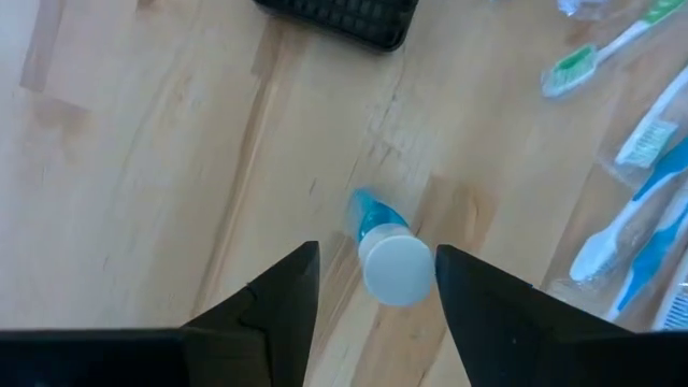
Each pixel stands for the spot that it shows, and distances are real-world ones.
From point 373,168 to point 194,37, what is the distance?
0.118 m

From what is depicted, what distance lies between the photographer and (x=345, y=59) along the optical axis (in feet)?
0.604

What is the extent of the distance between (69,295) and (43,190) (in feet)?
0.193

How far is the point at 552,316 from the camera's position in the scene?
0.062 metres

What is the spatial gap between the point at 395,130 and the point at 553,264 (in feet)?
0.378

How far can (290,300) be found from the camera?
0.072m

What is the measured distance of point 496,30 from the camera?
18.7 centimetres

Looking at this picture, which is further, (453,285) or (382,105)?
(382,105)

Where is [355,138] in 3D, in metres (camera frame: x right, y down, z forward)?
(0.004, -0.032, 0.187)

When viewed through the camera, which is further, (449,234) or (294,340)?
(449,234)

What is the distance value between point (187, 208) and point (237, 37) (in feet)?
0.312

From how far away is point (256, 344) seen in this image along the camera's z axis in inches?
2.11

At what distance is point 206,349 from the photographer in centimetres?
3.8

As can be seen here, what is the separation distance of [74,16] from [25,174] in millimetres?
89

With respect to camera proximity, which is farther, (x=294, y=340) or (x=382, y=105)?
(x=382, y=105)

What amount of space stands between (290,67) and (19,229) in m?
0.172

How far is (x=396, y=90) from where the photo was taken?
0.610 feet

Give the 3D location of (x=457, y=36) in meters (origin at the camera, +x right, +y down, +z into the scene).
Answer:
(0.059, -0.087, 0.186)

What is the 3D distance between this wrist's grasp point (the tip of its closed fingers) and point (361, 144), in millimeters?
91

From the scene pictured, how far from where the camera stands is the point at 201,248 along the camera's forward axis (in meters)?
0.190

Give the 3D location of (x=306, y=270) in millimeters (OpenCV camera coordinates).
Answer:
(-10, 18, 85)

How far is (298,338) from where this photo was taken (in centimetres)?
7.9

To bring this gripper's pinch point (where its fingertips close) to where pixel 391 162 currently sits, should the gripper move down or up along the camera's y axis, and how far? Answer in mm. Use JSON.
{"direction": "up", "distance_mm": 38}

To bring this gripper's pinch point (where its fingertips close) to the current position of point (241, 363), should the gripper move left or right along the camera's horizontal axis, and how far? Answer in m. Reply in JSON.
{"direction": "left", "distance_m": 0.025}

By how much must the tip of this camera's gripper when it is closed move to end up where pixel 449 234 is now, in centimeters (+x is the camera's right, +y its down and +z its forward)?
(4.6, 0.2, 8.2)
